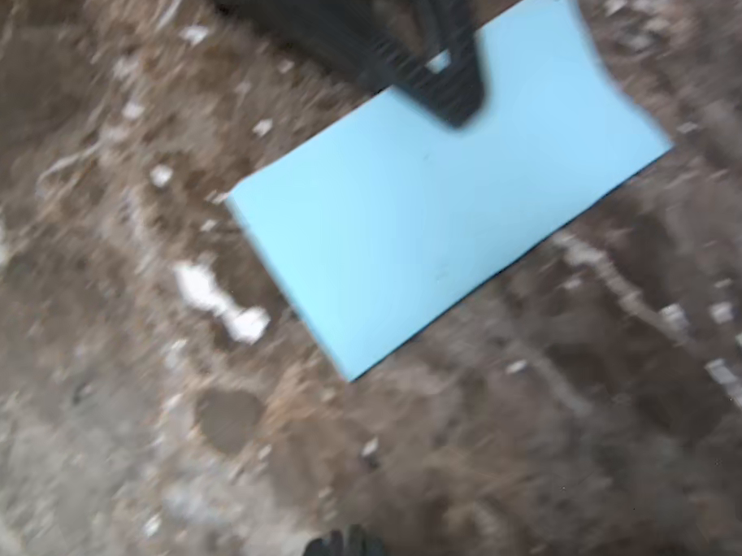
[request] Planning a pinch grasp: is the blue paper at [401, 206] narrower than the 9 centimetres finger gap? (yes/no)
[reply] yes
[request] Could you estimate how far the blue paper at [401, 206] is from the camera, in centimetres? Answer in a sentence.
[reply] Seen from the camera, the blue paper at [401, 206] lies at a depth of 15 centimetres.
